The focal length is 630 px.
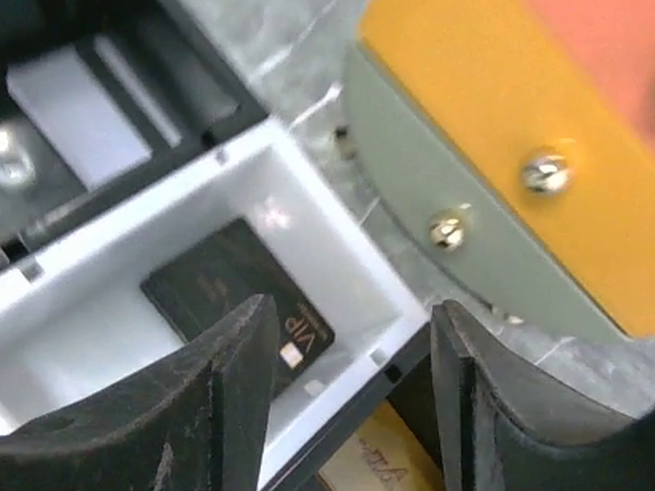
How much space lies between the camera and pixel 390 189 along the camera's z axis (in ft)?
1.179

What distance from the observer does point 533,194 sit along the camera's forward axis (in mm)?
295

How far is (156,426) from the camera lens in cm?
7.9

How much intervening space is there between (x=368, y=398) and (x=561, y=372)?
209 millimetres

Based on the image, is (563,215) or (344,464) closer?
(563,215)

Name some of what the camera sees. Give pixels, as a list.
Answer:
- black card (236, 293)

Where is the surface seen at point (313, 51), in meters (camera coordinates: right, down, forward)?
(-0.008, -0.129, 0.414)

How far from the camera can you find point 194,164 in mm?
269

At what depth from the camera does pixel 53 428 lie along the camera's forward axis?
0.078m

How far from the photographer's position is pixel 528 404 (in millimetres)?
80

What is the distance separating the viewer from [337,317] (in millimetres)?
335

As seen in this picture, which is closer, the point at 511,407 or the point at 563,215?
the point at 511,407

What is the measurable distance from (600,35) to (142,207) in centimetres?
19.0

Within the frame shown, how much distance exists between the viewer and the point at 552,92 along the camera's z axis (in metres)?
0.255

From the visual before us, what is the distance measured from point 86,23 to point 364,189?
7.09 inches

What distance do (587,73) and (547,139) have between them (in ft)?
0.120

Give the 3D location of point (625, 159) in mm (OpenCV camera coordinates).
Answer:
(126, -36, 253)

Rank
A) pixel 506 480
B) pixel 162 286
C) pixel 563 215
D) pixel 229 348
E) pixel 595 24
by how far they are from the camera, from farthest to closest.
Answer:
pixel 162 286 → pixel 563 215 → pixel 595 24 → pixel 229 348 → pixel 506 480
